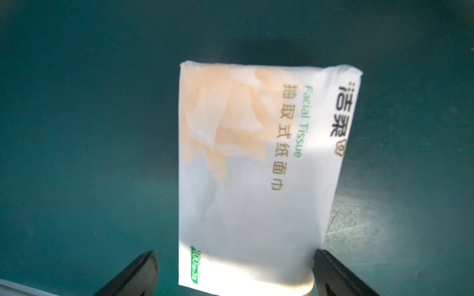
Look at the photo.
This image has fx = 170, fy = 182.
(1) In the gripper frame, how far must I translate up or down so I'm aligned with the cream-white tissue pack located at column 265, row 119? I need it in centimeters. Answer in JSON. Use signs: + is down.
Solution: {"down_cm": -6.7}
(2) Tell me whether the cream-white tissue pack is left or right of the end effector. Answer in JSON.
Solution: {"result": "right"}
